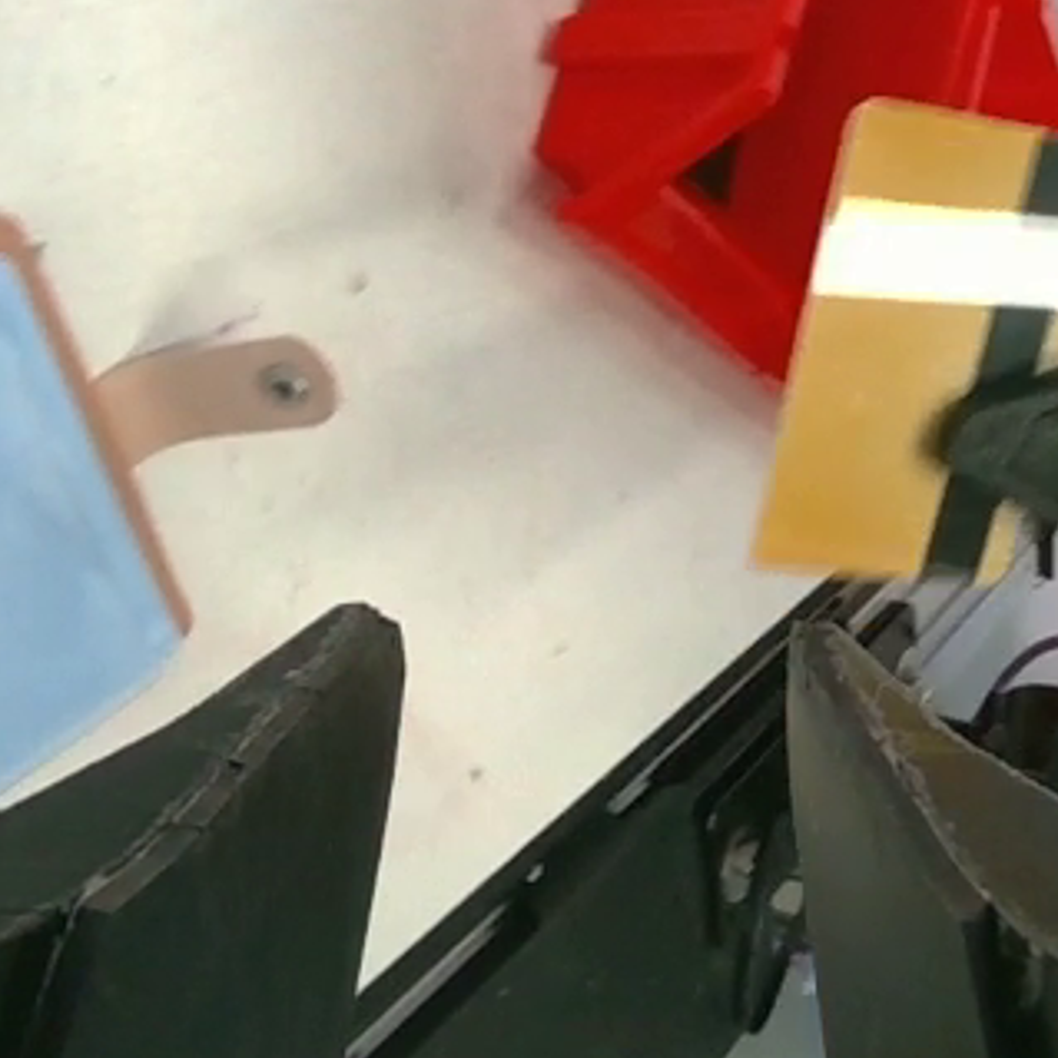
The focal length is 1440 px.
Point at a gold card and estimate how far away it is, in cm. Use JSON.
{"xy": [970, 207], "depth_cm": 24.6}
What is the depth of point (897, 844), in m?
0.087
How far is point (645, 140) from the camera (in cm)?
39.5
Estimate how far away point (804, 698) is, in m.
0.129
